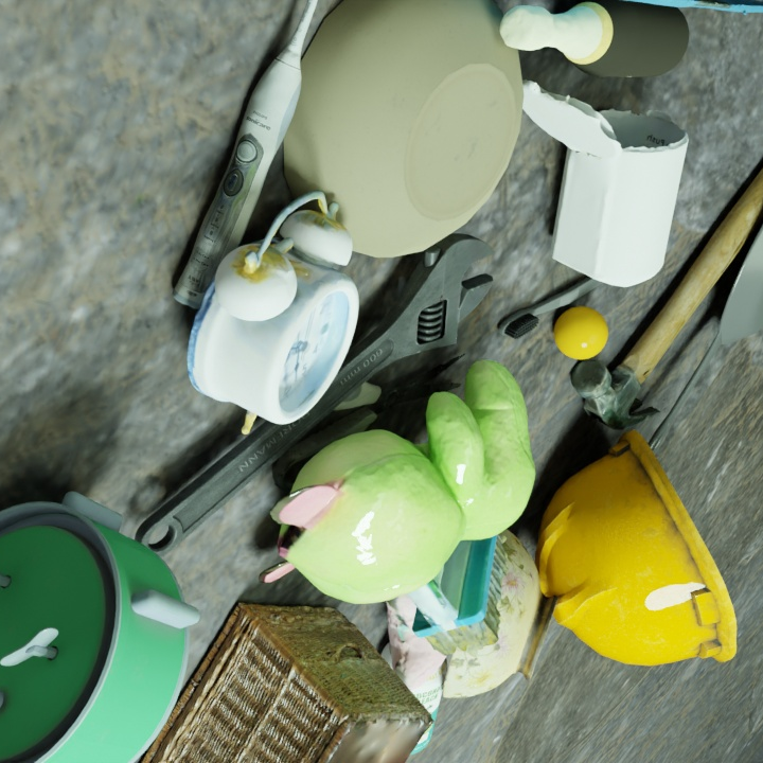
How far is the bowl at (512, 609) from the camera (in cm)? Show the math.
Endpoints: (517, 537), (447, 699)
Physical size: about 14.5 cm
Size in pixels = sqrt((517 - 447)^2 + (699 - 537)^2) = 176 px
Focal length: about 970 px
Depth = focal length * physical size / size in pixels = 970 * 14.5 / 176 = 79.9 cm
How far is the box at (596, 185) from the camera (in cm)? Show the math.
Endpoints: (526, 82), (652, 277)
Physical size: about 14.6 cm
Size in pixels = sqrt((652 - 526)^2 + (277 - 82)^2) = 232 px
Depth = focal length * physical size / size in pixels = 970 * 14.6 / 232 = 61.0 cm
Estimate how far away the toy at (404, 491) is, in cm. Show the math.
Endpoints: (261, 579), (529, 430)
Physical size: about 19.1 cm
Size in pixels = sqrt((529 - 261)^2 + (579 - 430)^2) = 307 px
Depth = focal length * physical size / size in pixels = 970 * 19.1 / 307 = 60.3 cm
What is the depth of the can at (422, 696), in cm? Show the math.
Endpoints: (389, 644), (418, 753)
Physical size: about 9.4 cm
Size in pixels = sqrt((418 - 389)^2 + (753 - 644)^2) = 113 px
Depth = focal length * physical size / size in pixels = 970 * 9.4 / 113 = 80.7 cm
